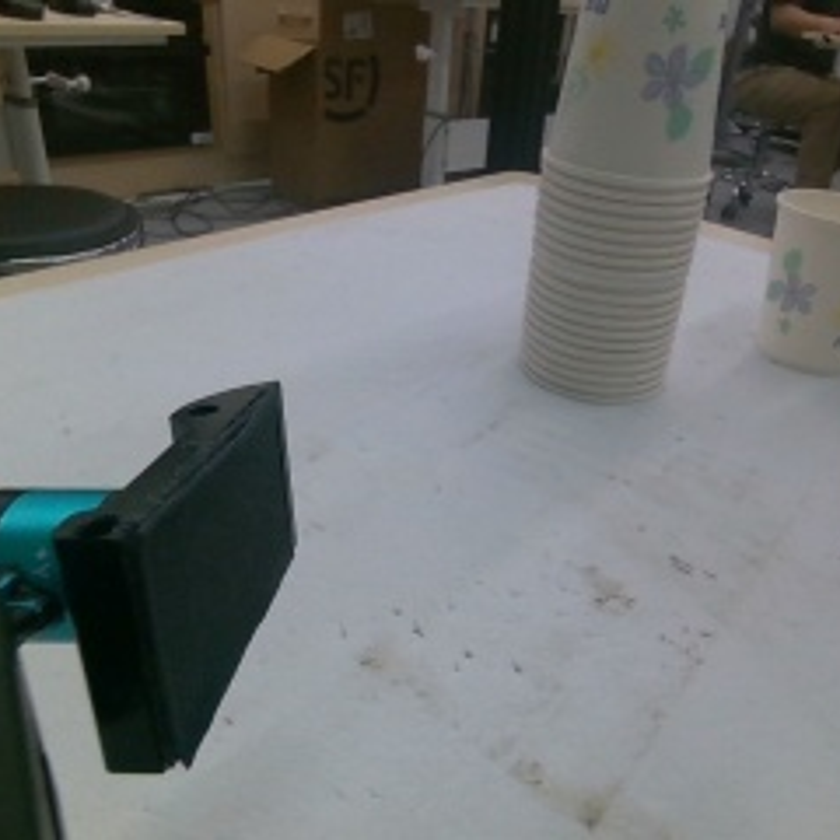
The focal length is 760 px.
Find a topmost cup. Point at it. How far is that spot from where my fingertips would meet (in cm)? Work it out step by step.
Where the fingertips would meet: pixel (572, 470), depth ≈ 11.4 cm
Topmost cup: pixel (638, 92), depth ≈ 28.6 cm
Ahead = object depth - fingertip depth = 28.6 - 11.4 = 17.2 cm
Right of the fingertips ≈ 4.0 cm
Down from the fingertips ≈ -13.1 cm
Distance = √(ahead² + right² + down²) = √(17.2² + 4.0² + (-13.1)²) = 22.0 cm
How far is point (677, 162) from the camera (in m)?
0.299
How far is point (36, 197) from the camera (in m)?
1.156
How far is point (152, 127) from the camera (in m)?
2.597
